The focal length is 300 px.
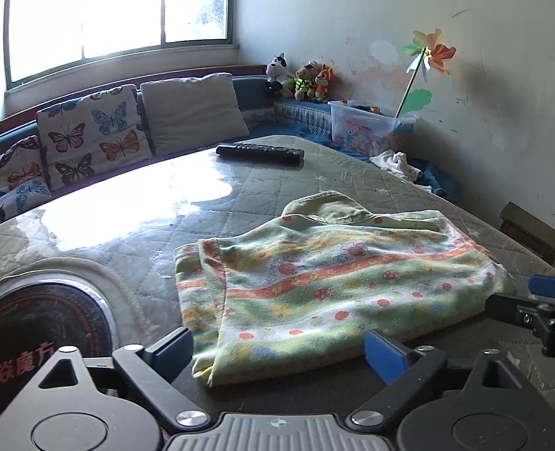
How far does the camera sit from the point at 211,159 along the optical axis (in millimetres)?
544

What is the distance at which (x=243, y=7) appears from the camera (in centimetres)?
224.4

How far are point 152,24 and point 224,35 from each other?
0.727m

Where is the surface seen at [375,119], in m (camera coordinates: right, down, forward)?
(0.482, -0.535, 1.379)

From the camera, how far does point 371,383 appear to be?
179 mm

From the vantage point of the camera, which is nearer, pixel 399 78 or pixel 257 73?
pixel 399 78

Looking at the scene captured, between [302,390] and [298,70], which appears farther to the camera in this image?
[298,70]

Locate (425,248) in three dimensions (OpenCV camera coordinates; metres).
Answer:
(0.155, 0.021, 0.289)

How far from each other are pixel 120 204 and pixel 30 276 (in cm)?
17.1

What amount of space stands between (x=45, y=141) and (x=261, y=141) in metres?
1.364

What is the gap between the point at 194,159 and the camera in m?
0.541

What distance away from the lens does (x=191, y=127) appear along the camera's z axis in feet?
5.471

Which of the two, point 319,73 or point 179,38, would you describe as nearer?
point 319,73

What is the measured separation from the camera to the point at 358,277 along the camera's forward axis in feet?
0.776

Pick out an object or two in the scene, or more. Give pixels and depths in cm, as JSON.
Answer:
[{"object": "black remote", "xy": [260, 153], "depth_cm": 53.6}, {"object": "green garment", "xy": [339, 283], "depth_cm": 23.1}, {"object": "round induction cooker", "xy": [27, 331], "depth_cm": 19.7}, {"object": "quilted table cover", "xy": [136, 234], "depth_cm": 32.8}]

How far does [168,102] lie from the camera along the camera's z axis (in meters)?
1.585

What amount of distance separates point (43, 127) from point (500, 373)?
1841mm

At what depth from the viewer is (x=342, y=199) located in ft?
1.187
